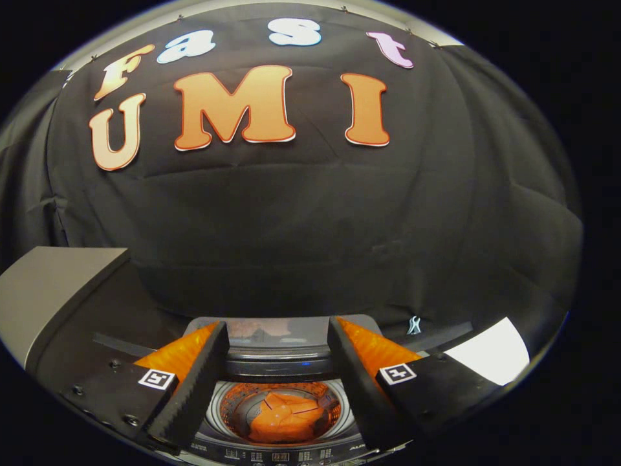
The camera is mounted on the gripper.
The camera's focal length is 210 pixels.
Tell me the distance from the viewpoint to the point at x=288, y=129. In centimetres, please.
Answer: Somewhere near 53.8 centimetres.
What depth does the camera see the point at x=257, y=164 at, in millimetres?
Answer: The point at x=257, y=164 sits about 572 millimetres away.
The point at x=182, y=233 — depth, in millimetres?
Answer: Close to 618 millimetres.
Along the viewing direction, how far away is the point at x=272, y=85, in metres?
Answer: It's about 0.461 metres away.
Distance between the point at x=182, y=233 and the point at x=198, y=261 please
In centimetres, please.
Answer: About 13.3 centimetres apart.
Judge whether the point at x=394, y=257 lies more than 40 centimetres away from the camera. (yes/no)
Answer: Yes
